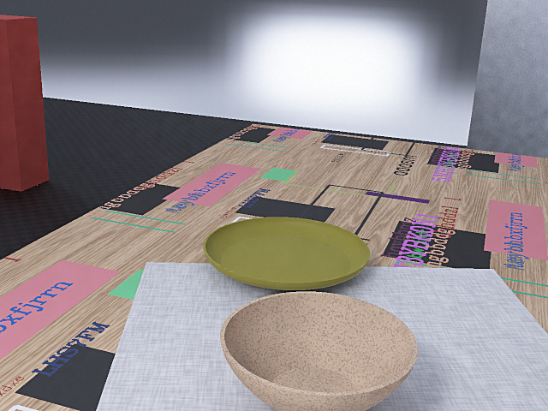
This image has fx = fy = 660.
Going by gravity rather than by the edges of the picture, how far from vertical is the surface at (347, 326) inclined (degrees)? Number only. 35
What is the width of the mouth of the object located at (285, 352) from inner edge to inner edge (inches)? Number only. 5
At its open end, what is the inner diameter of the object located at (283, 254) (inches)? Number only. 6
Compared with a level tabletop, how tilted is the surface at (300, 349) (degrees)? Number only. 46
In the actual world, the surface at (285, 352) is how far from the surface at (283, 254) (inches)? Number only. 8
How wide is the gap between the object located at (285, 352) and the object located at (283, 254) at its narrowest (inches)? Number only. 3
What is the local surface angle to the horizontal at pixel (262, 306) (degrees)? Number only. 73
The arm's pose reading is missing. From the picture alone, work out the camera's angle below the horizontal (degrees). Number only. 19
